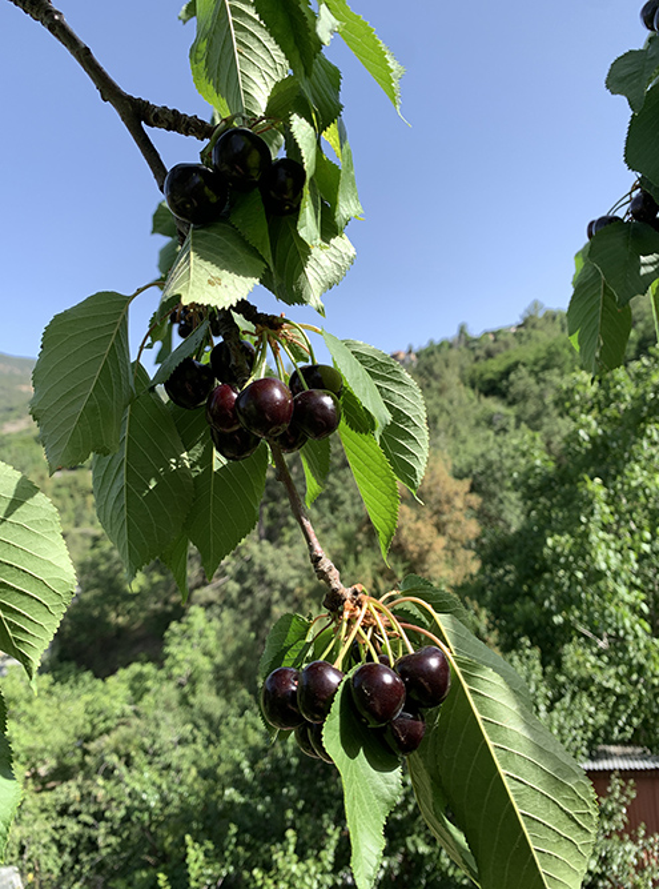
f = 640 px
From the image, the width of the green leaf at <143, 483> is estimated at 4 centimetres.
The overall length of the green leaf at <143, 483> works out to 9 centimetres.
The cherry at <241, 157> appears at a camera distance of 25 centimetres.
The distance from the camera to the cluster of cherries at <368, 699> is 24 centimetres.
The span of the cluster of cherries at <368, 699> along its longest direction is 8 centimetres.
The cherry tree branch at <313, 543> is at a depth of 26 centimetres.
